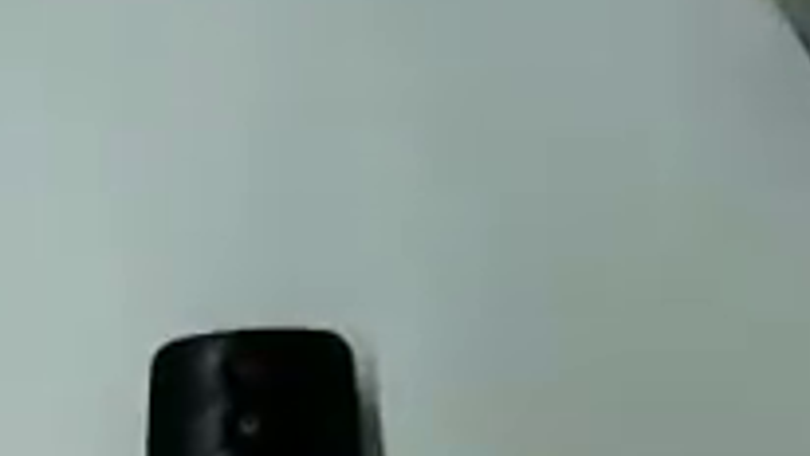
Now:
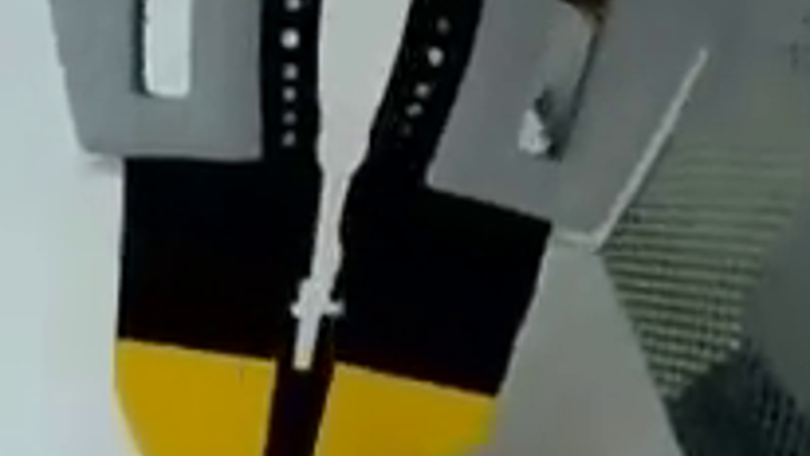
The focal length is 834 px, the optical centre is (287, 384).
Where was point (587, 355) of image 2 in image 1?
out of view
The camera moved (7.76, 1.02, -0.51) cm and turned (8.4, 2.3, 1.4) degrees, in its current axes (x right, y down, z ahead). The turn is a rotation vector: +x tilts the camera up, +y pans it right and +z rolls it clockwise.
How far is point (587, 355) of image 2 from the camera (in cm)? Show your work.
In image 1: out of view, so can't triangulate
Estimated depth ≈ 18.0 cm
